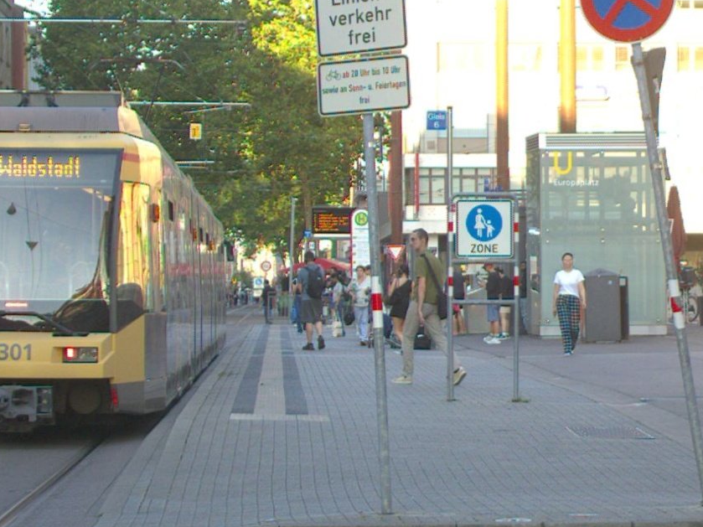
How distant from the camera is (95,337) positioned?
26.8 meters

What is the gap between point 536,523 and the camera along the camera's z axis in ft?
54.3

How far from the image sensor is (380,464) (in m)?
21.4

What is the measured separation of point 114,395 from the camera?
27.6 metres

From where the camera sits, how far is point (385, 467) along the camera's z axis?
2115cm

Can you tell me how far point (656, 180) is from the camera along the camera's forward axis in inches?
2485

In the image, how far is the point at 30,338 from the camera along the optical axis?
26754 mm

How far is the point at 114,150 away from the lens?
27.5 m
